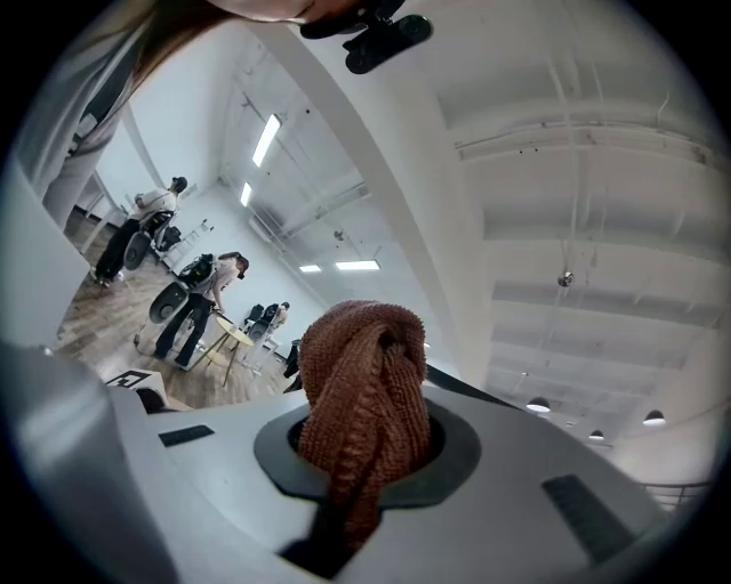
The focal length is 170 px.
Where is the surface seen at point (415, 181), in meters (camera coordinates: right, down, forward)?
(0.303, -0.769, 1.036)

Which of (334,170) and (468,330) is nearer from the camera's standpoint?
(468,330)

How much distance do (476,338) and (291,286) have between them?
21.400ft

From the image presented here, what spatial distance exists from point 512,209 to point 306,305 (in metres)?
7.238

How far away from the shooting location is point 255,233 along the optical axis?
5.522 m

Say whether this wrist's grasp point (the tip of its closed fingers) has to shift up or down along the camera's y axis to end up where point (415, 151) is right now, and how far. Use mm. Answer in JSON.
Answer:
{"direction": "up", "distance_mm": 1085}

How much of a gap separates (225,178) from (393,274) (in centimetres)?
692.5

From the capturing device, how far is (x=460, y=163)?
5.160ft

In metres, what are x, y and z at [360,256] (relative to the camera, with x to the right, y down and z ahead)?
(-0.266, -1.003, 4.428)

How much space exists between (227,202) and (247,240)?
1.586 m

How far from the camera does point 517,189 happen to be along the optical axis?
1524 millimetres

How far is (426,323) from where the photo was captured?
5778 millimetres

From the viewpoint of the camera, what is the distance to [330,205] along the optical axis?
353.9 centimetres

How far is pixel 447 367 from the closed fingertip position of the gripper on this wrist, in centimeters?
636.2

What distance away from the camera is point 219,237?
4.716 metres

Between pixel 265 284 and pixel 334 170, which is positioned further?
pixel 265 284

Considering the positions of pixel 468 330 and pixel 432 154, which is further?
pixel 468 330

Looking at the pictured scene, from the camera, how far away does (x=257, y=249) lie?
5.668m

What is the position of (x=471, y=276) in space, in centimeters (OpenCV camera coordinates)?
(128.9, -23.0, 203.0)

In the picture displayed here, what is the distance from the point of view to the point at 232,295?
521.7cm

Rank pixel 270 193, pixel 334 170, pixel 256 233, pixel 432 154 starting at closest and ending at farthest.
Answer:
1. pixel 432 154
2. pixel 334 170
3. pixel 270 193
4. pixel 256 233

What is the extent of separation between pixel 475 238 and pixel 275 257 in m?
6.568

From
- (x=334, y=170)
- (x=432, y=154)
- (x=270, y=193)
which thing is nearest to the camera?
(x=432, y=154)

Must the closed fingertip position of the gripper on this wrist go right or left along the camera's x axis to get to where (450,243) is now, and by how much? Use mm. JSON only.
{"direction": "right", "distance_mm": 750}

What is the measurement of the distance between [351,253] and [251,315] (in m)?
4.368

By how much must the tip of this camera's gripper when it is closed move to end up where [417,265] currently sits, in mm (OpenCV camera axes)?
(396, -297, 1290)

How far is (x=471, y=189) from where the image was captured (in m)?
1.827
